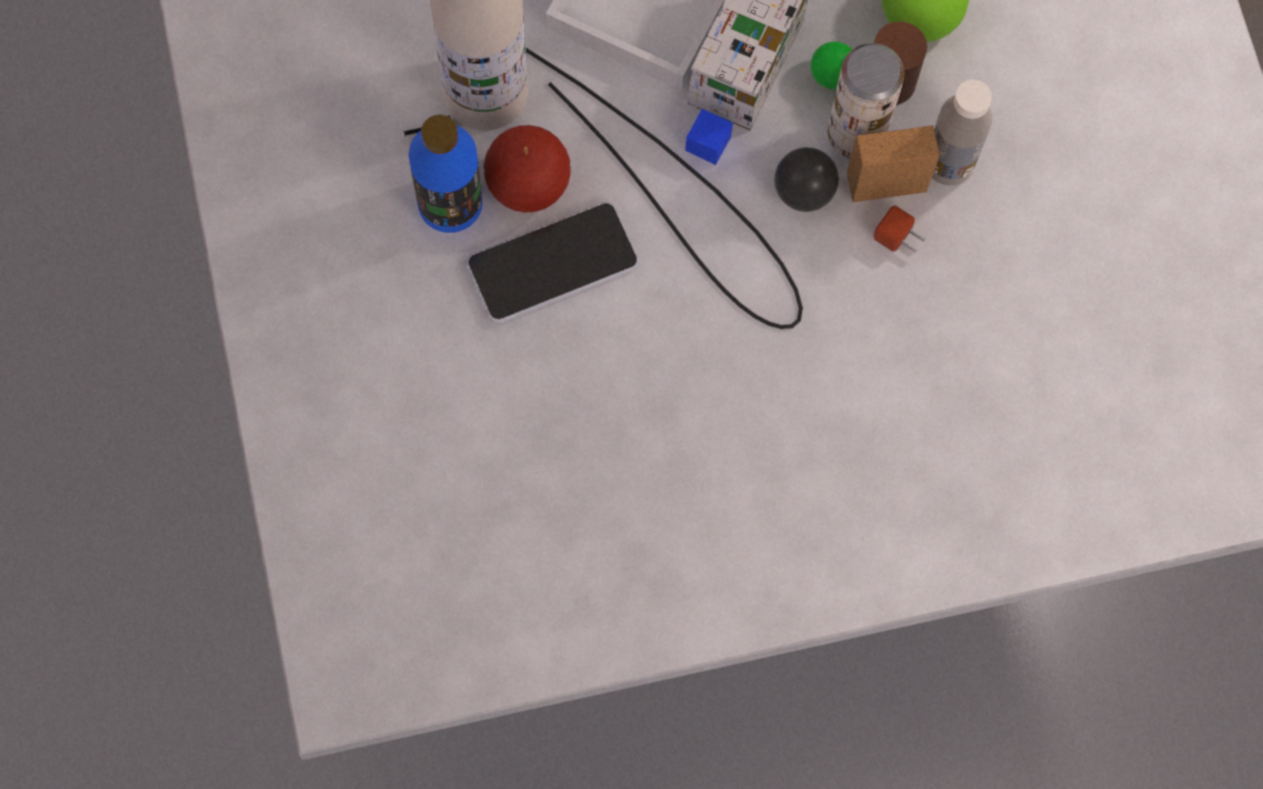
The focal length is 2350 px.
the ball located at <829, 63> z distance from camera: 2.08 m
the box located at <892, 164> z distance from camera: 2.01 m
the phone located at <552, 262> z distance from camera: 2.05 m
